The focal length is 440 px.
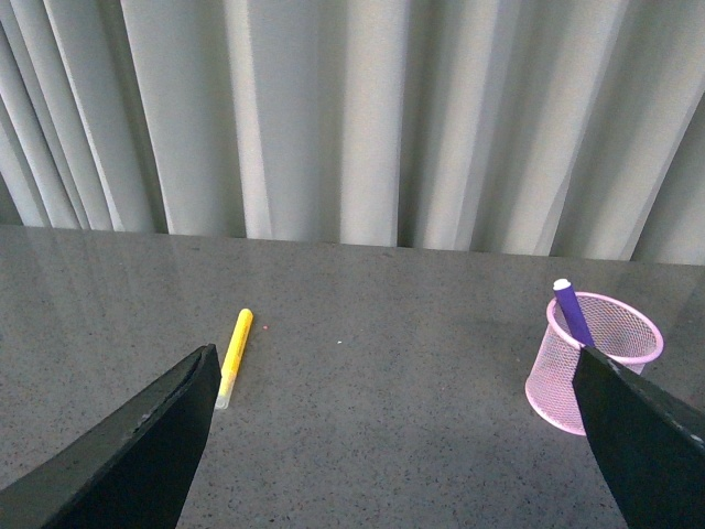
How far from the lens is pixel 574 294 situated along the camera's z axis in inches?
14.83

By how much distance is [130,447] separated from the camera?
67 mm

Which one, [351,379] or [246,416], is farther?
[351,379]

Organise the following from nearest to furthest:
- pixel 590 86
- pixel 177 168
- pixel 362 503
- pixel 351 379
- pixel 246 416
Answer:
pixel 362 503 < pixel 246 416 < pixel 351 379 < pixel 590 86 < pixel 177 168

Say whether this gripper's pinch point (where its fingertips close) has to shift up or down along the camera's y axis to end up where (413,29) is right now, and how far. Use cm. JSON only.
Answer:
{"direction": "up", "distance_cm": 30.9}

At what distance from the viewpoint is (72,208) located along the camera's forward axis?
66.3cm

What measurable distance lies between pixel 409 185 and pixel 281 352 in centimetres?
32.5

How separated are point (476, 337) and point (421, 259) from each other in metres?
0.184

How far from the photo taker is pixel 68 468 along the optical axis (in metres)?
0.063

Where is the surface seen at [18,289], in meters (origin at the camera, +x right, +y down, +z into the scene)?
(-0.417, 0.023, 0.543)

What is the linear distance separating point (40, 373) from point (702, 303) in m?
0.788

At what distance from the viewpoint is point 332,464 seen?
352 mm

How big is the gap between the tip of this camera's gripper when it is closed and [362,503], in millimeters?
270

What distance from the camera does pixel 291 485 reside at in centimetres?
33.5

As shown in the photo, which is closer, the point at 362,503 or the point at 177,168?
the point at 362,503

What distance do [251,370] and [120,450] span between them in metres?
0.383

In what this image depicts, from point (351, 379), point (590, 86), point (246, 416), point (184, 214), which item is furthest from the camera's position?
point (184, 214)

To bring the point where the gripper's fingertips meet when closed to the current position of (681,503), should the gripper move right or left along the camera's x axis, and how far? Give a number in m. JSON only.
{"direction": "right", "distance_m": 0.045}

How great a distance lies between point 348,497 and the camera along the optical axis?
328mm

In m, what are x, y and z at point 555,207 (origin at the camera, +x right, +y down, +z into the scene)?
(0.292, -0.091, 0.629)

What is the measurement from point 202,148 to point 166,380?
593 mm

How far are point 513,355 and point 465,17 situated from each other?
38.7 centimetres

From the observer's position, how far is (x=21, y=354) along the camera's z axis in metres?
0.444

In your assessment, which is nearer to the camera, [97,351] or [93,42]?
[97,351]

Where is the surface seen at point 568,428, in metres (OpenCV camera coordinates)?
(0.192, 0.139, 0.387)

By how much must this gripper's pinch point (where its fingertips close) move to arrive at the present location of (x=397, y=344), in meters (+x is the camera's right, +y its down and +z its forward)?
(0.040, 0.059, 0.379)

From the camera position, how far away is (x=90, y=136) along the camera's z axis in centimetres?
57.1
